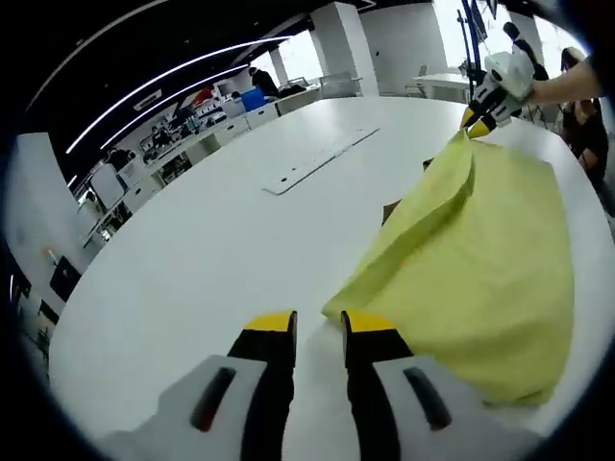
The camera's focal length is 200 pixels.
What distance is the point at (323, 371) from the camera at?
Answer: 114 mm
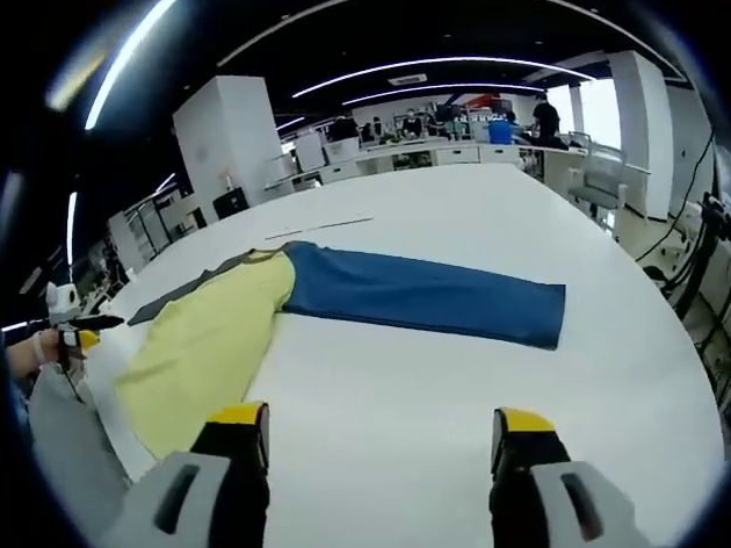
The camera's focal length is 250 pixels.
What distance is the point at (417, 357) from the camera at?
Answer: 179 mm
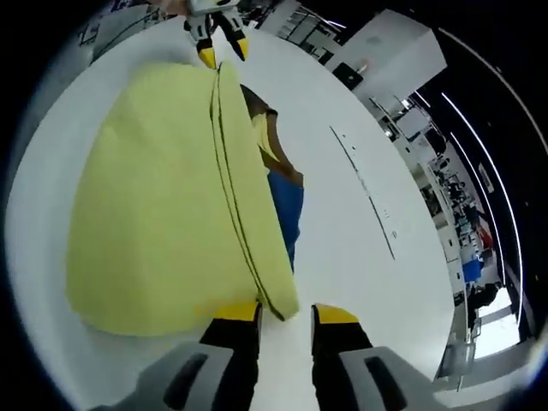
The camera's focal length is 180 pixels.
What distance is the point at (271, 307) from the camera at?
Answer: 119 mm
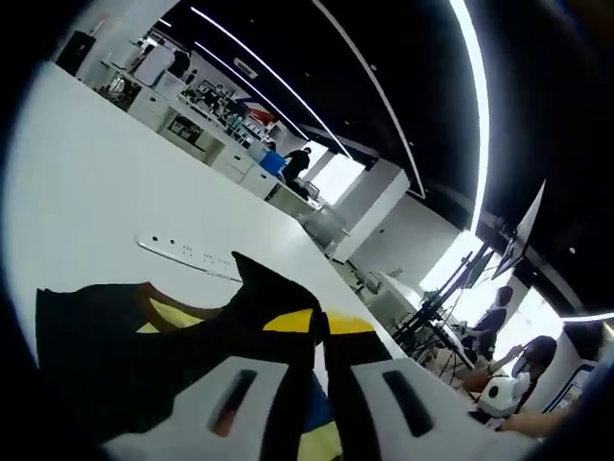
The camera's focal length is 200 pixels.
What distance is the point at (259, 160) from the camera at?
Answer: 2478 mm
